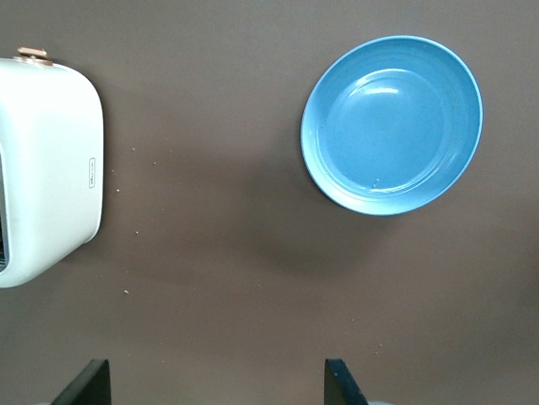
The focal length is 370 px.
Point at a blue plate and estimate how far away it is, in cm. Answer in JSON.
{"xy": [392, 126], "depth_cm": 42.9}
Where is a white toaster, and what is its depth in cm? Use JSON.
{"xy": [20, 117], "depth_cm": 31.6}
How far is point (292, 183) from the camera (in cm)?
47.0
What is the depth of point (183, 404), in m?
0.624
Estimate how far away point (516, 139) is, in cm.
42.4
